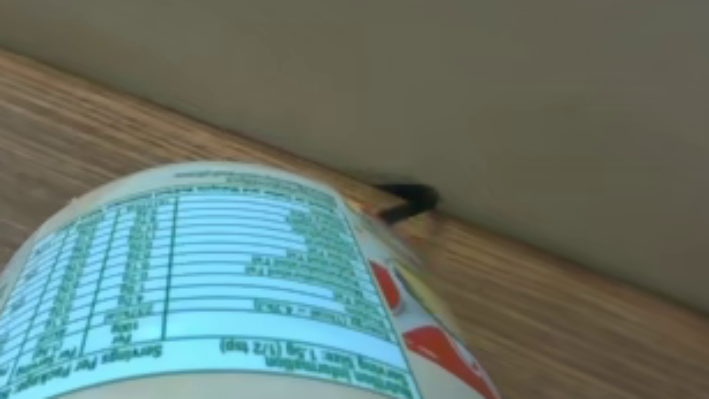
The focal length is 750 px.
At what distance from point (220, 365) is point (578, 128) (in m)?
0.196

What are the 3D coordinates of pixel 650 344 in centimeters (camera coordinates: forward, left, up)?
(28.6, -10.1, -5.1)

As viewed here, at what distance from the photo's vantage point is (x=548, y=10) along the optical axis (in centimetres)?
20.9

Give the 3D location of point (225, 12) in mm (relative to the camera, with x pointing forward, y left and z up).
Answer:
(228, 40, 58)

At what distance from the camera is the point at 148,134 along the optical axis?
25.4cm

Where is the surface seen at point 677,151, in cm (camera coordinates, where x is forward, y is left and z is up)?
(24.3, -9.4, 1.5)

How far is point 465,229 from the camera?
28.4 centimetres

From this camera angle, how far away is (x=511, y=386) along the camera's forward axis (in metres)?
0.257

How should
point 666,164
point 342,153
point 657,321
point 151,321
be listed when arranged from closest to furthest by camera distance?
point 151,321 < point 666,164 < point 342,153 < point 657,321

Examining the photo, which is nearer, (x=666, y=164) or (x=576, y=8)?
(x=576, y=8)

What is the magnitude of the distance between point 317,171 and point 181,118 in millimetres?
53

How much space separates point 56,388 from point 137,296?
0.044ft

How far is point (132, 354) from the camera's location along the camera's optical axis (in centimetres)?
6.7

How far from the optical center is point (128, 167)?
0.245 m

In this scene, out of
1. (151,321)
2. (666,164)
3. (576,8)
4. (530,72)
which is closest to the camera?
(151,321)

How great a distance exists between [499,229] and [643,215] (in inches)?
1.84

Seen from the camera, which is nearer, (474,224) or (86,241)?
(86,241)

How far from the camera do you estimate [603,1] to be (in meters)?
0.204

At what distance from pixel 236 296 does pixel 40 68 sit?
0.211 m

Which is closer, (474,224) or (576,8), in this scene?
(576,8)

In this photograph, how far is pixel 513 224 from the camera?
286 millimetres

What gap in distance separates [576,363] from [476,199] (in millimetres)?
63

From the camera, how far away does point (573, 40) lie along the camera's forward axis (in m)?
0.216
